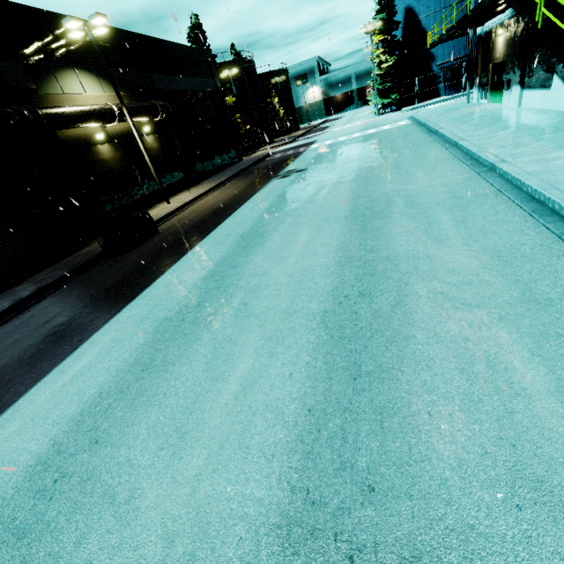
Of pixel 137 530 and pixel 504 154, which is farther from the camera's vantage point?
pixel 504 154

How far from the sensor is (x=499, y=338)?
372 cm

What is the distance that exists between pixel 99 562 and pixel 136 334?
4129 millimetres

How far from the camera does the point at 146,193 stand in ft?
67.4

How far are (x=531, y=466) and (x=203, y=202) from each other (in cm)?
1878

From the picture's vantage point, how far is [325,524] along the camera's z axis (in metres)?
2.54

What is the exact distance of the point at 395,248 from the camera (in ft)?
21.4

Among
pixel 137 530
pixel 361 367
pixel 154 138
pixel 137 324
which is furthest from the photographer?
pixel 154 138

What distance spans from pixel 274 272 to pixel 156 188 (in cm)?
1864

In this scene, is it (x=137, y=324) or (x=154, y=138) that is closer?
(x=137, y=324)

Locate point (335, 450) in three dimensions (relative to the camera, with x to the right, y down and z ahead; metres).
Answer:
(0.58, 1.84, 3.07)

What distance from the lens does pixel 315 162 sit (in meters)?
20.2

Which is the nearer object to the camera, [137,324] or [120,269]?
[137,324]

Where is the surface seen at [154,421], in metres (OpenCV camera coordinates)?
(-1.83, 2.01, 4.05)

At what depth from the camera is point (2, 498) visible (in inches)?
143

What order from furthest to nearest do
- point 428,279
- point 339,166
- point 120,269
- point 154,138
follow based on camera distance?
point 154,138, point 339,166, point 120,269, point 428,279

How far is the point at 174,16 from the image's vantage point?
7.46 feet

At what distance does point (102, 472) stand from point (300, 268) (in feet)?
16.8

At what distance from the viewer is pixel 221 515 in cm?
283

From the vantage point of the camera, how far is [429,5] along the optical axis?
33.8 m

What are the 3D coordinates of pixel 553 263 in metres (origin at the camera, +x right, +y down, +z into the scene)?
(4.52, -0.32, 4.69)

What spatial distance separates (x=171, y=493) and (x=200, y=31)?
46.8 m

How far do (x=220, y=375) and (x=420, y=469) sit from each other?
9.62ft
